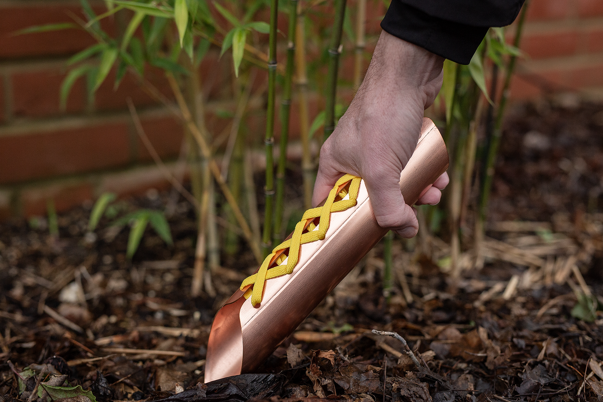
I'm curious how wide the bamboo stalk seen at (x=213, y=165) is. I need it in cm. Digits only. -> 0.9
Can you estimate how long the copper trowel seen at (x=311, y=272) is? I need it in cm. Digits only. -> 27.8
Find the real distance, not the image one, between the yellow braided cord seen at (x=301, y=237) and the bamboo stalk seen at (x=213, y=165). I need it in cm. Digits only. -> 23.6
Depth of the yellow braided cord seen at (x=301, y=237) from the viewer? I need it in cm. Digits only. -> 64.3
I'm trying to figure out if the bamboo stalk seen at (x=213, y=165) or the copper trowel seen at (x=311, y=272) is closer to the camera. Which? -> copper trowel
